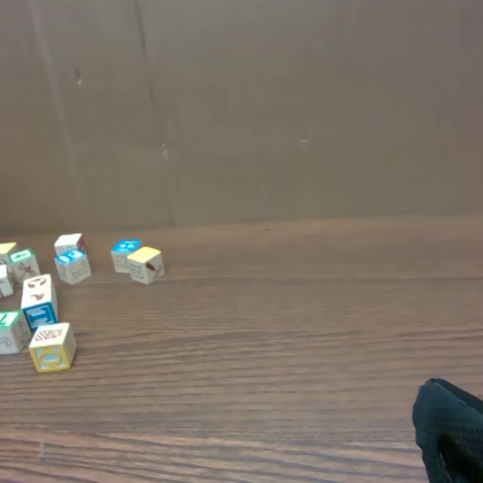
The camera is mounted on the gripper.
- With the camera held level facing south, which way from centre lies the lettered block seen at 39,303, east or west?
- east
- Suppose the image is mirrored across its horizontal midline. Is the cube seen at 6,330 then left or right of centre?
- left
